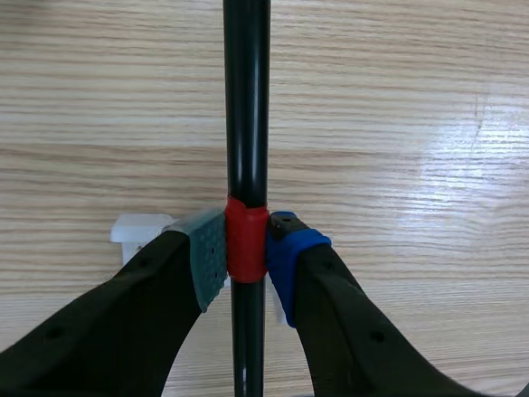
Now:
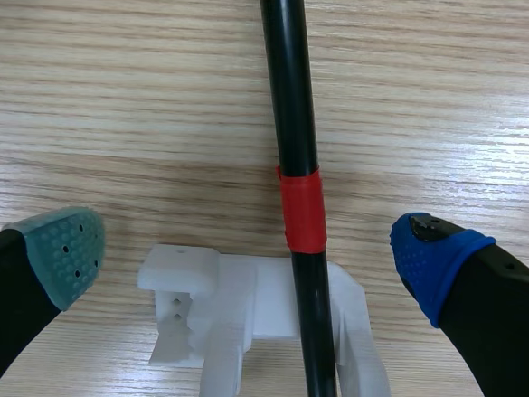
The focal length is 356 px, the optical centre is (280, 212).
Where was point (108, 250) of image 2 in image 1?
[83, 224]
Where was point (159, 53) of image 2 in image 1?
[122, 66]
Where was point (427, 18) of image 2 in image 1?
[308, 38]
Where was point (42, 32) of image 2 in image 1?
[31, 52]
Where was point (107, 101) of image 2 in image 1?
[82, 102]
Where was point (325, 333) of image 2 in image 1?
moved
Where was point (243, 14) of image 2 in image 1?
[182, 37]
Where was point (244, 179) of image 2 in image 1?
[190, 158]
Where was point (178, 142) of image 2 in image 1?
[138, 131]
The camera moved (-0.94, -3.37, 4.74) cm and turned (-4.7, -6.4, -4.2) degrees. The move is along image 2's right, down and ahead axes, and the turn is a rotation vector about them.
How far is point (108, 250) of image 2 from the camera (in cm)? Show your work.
Match in image 1: (83, 224)
Lens distortion: small
With the camera's turn undone = (83, 224) rotated by (4.7, 6.4, 4.2) degrees = (132, 183)
Shift in y = 183 - 250 = -67 px
Pixels from centre = 183 - 212 = -29 px
Depth = (focal length × move down - pixels from centre × move ahead) / shift = (356 × (-3.37) - (-29) × 4.74) / (-67) = (-1199.72 - (-137.46)) / (-67) = -1062.26 / (-67) = 15.9 cm
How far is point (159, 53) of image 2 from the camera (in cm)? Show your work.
Match in image 1: (122, 66)
Lens distortion: small
With the camera's turn undone = (122, 66) rotated by (4.7, 6.4, 4.2) degrees = (174, 28)
Shift in y = 28 - 53 = -25 px
Pixels from centre = 28 - 212 = -184 px
Depth = (focal length × move down - pixels from centre × move ahead) / shift = (356 × (-3.37) - (-184) × 4.74) / (-25) = (-1199.72 - (-872.16)) / (-25) = -327.56 / (-25) = 13.1 cm
